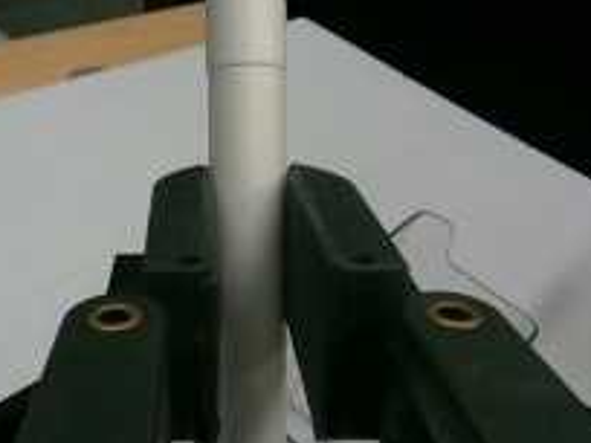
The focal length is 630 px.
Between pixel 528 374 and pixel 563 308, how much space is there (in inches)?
14.84

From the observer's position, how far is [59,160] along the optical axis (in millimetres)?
386

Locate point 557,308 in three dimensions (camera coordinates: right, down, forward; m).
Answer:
(0.159, 0.054, 0.410)

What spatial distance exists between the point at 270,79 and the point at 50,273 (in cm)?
24.5

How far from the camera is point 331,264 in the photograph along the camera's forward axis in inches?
3.23

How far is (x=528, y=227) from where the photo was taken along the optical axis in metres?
0.469

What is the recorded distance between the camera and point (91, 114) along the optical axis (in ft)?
1.421

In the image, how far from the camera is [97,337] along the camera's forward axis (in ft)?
0.216

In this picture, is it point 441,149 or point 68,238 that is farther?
point 441,149

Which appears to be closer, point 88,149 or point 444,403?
point 444,403

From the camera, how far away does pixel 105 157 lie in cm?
40.1

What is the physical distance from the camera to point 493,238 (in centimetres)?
44.9

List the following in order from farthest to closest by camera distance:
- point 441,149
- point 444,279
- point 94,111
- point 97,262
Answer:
1. point 441,149
2. point 94,111
3. point 97,262
4. point 444,279

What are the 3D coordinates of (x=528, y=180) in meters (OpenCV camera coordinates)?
(0.177, -0.031, 0.516)

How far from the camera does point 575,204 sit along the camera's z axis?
507 millimetres

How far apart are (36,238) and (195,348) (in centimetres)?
28.2

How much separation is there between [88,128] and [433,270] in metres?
0.264
